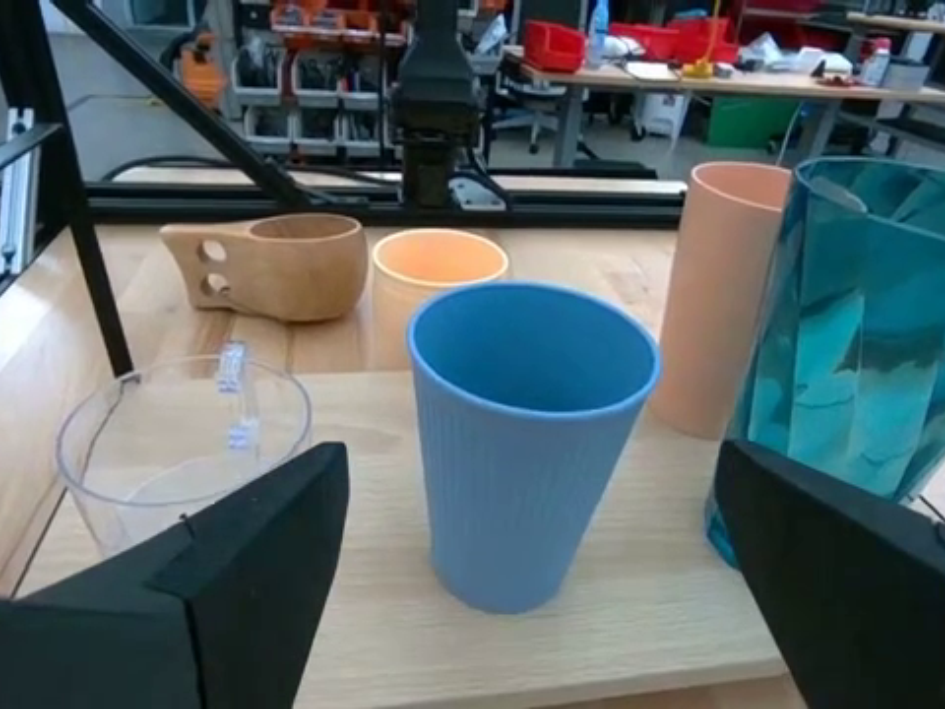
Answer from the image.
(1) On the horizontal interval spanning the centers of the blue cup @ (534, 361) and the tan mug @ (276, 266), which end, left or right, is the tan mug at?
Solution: Left
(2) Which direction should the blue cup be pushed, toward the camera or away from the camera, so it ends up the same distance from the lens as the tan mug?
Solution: Away from the camera
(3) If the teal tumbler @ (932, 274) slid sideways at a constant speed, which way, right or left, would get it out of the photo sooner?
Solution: Right
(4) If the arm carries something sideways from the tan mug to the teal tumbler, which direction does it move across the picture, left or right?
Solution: Right
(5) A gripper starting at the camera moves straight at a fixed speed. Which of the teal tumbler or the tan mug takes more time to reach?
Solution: The tan mug
